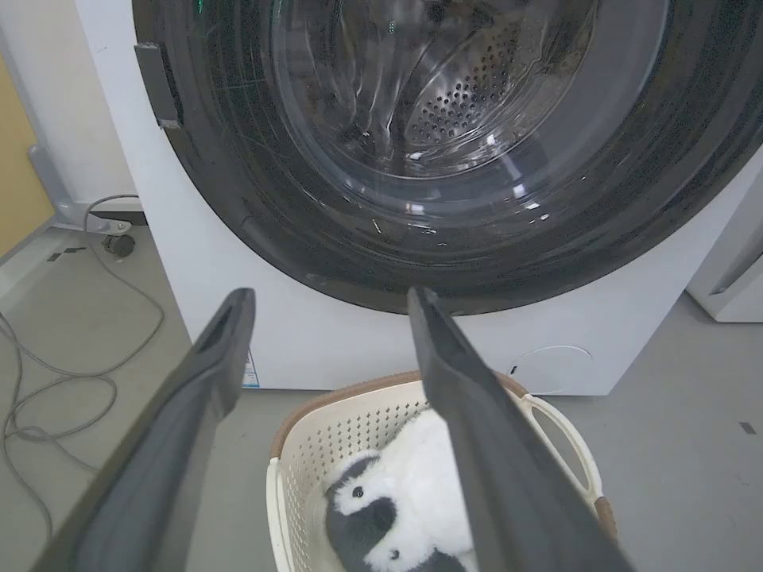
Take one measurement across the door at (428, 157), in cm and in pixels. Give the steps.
Actual span: about 46.8 cm
Endpoints: (179, 157), (749, 157)
Span in pixels = 749 - 179 = 570 px
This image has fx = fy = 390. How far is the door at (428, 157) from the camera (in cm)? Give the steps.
Distance = focal length * actual span / span in pixels = 390 * 46.8 / 570 = 32.0 cm
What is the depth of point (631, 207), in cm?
33.4
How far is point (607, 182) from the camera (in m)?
0.333
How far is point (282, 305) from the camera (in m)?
0.478
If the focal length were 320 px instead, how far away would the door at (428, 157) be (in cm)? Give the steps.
Distance = focal length * actual span / span in pixels = 320 * 46.8 / 570 = 26.3 cm
